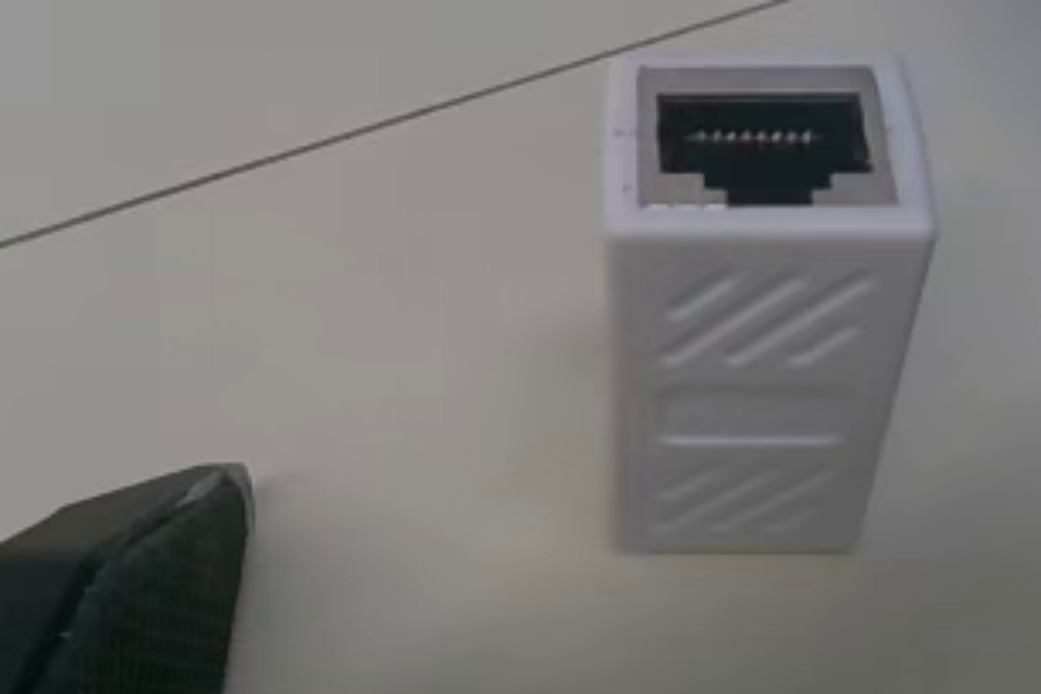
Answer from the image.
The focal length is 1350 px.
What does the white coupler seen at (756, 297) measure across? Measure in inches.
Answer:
about 0.8in
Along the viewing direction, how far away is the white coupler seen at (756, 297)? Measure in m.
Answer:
about 0.087m
